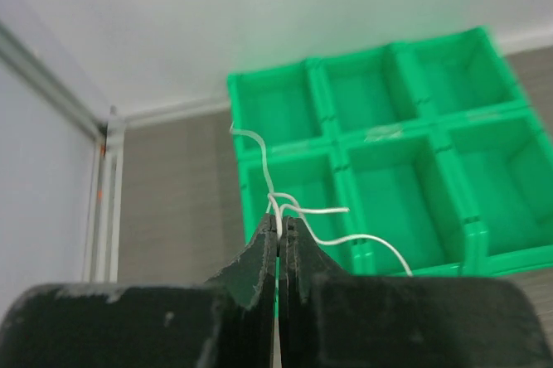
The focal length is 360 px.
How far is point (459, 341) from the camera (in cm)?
3.1
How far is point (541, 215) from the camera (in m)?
0.430
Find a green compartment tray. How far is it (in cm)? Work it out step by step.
Position in the image: (400, 127)
Edges: (276, 190), (550, 140)
Size in pixels = sqrt((550 - 276)^2 + (190 - 140)^2) = 279 px
Physical size: about 33.6 cm
Distance from the camera = focal length * physical size / size in pixels = 360 * 33.6 / 279 = 43.4 cm
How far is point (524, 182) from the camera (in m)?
0.450
